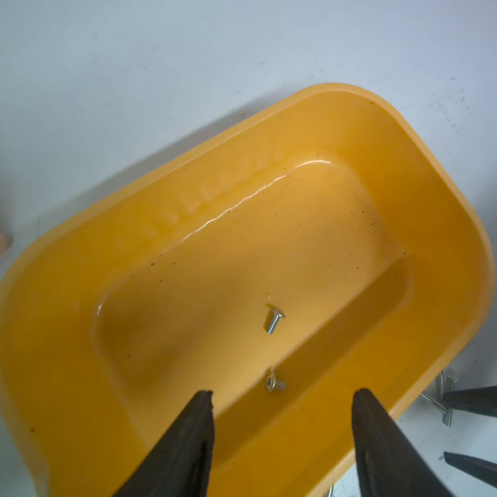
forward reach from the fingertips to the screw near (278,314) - 9 cm
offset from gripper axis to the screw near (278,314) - left by 1 cm, down by 4 cm
